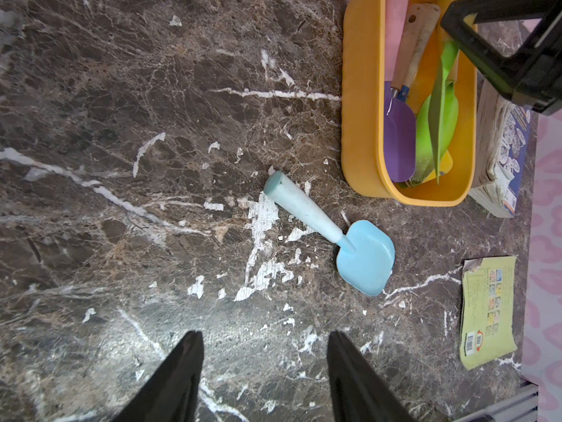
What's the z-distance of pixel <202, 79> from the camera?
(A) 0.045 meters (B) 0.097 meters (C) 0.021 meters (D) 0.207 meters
D
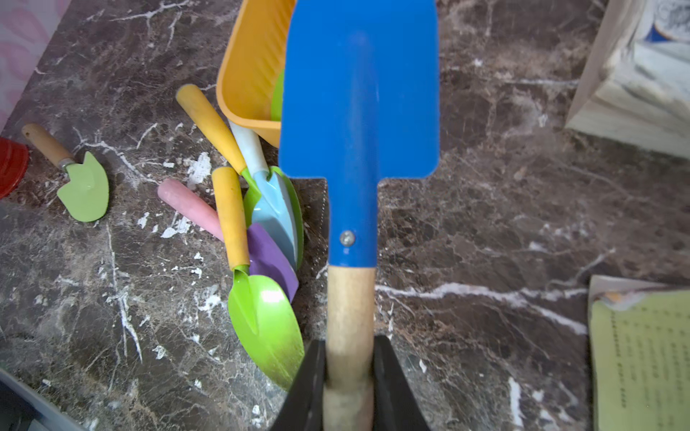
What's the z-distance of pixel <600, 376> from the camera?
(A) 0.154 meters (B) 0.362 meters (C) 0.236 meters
A
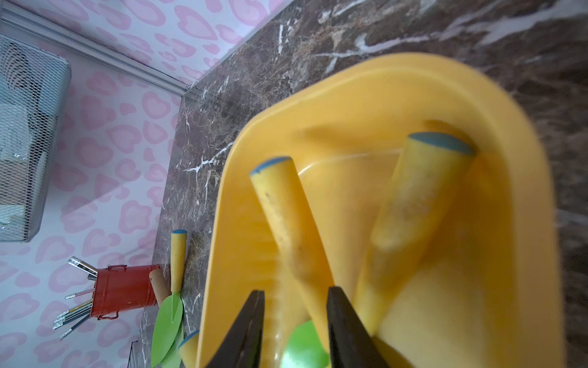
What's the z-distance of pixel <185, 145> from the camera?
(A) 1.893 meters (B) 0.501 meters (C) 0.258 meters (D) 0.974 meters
B
